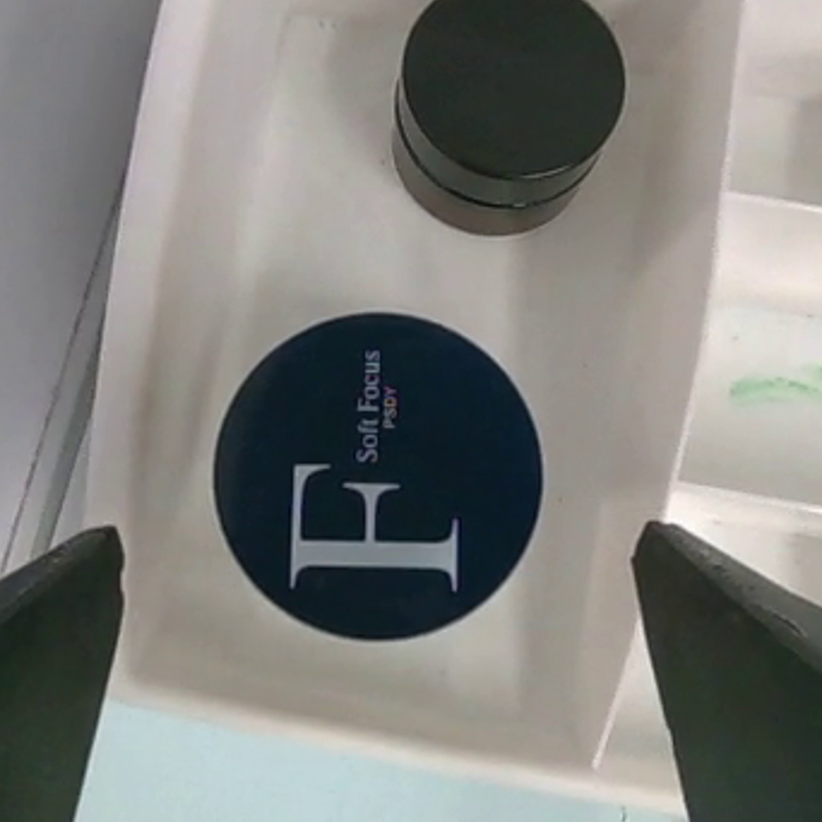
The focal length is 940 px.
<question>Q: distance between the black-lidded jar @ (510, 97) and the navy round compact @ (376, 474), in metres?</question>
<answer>My estimate is 0.079 m.</answer>
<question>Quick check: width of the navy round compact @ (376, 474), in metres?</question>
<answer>Approximately 0.063 m.</answer>
